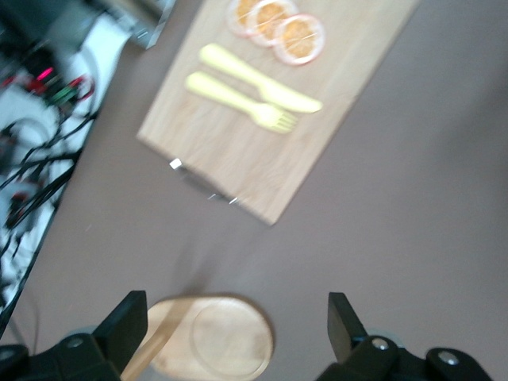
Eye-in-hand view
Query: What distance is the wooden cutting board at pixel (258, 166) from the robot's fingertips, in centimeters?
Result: 27
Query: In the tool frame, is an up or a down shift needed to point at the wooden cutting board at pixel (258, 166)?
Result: up
